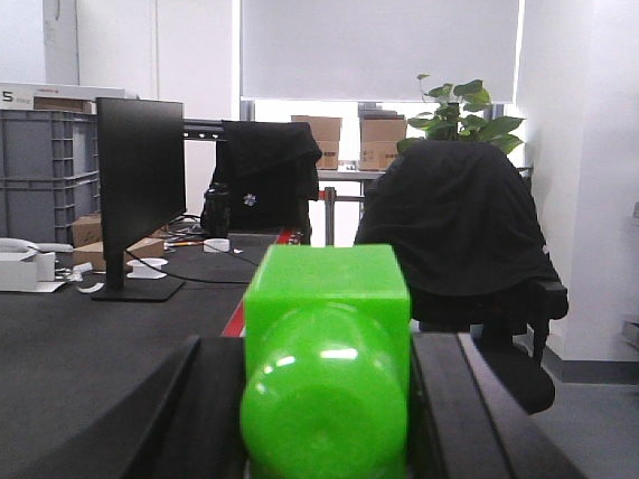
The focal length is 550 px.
the green block z-depth (cm):
9.5
direct distance the point at (185, 271)–the point at (358, 372) (cm):
145.3
the black monitor camera distance (cm):
120.1
